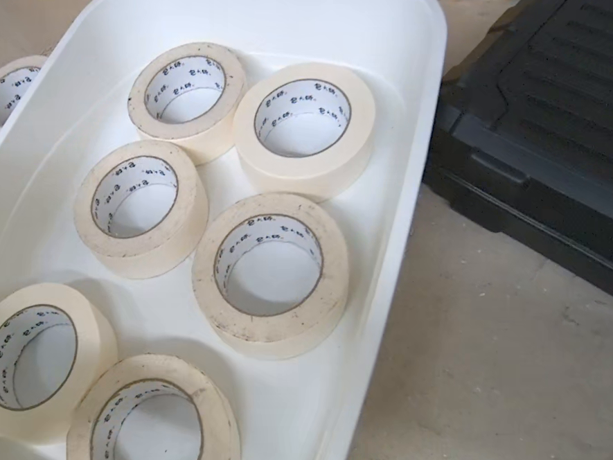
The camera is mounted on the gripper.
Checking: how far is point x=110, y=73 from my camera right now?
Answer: About 47 centimeters
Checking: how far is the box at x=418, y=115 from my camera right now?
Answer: About 34 centimeters
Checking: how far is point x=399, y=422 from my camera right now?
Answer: About 32 centimeters
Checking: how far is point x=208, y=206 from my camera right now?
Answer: About 42 centimeters
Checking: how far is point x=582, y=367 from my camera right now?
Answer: About 34 centimeters
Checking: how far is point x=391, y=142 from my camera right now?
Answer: About 43 centimeters
